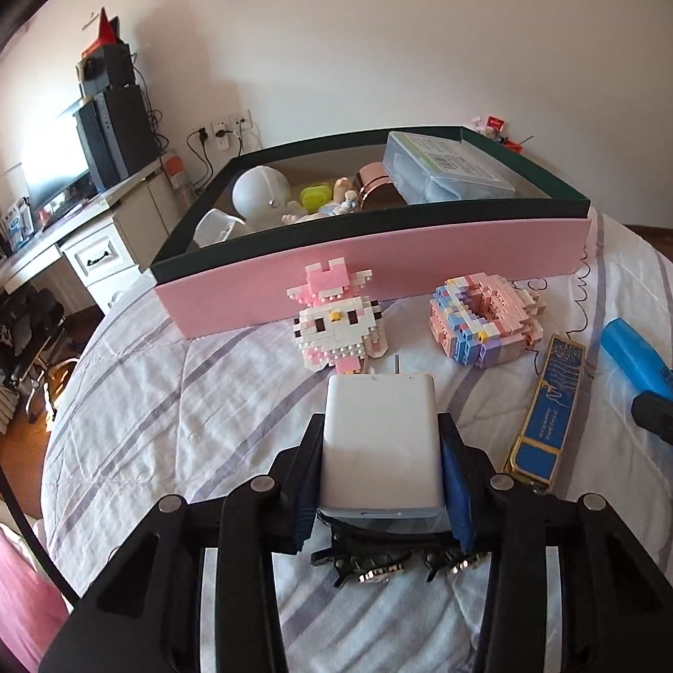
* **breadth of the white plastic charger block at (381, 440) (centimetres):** 3.8
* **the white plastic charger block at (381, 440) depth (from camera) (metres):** 0.099
